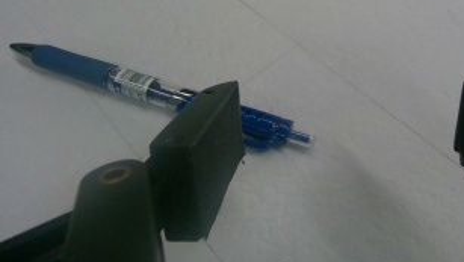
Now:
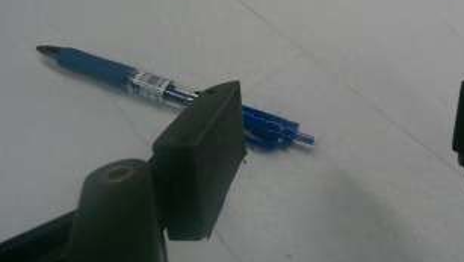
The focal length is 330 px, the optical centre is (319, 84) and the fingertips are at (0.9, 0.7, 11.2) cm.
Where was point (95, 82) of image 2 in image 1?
[74, 81]
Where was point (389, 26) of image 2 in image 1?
[387, 15]
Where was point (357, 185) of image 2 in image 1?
[356, 185]
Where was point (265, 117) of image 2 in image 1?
[256, 115]
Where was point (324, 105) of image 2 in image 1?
[319, 100]
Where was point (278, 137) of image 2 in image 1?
[272, 135]
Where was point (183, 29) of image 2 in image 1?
[169, 23]
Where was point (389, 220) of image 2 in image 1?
[391, 222]
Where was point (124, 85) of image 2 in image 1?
[105, 84]
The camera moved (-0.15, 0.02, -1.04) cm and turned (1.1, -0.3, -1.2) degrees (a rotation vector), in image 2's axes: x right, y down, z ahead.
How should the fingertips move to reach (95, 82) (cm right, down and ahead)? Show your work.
Same point in image 1: (74, 81)
Lens distortion: small
Without the rotation = (74, 81) rotated by (-1.1, 0.3, 1.2) degrees = (77, 82)
Parallax in x = 77 - 95 = -18 px
Pixels from centre = 77 - 319 = -242 px
Depth = (focal length * move right - pixels from centre * move ahead) / parallax = (330 * (-0.15) - (-242) * (-1.04)) / (-18) = (-49.5 - 251.68) / (-18) = -301.18 / (-18) = 16.7 cm
Right of the camera = (x - centre x) * depth / focal length = (95 - 319) * 16.7 / 330 = -11.3 cm
Down from the camera = (y - centre y) * depth / focal length = (82 - 84) * 16.7 / 330 = -0.1 cm
From the fingertips = (right, down, depth) - fingertips = (-11.3, -0.1, 16.7) - (0.9, 0.7, 11.2) = (-12.2, -0.8, 5.5) cm
Between the fingers? no
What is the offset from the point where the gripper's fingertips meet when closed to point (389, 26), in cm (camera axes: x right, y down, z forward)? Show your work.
Same point in image 1: (387, 15)
Lens distortion: small
Without the rotation = (387, 15) rotated by (-1.1, 0.3, 1.2) degrees = (390, 23)
Parallax in y = 23 - 26 = -3 px, too small to triangulate
Depth: about 21.0 cm
Right of the camera = (x - centre x) * depth / focal length = (389 - 319) * 21.0 / 330 = 4.5 cm
Down from the camera = (y - centre y) * depth / focal length = (26 - 84) * 21.0 / 330 = -3.7 cm
From the fingertips = (right, down, depth) - fingertips = (4.5, -3.7, 21.0) - (0.9, 0.7, 11.2) = (3.6, -4.4, 9.8) cm
Between the fingers? no
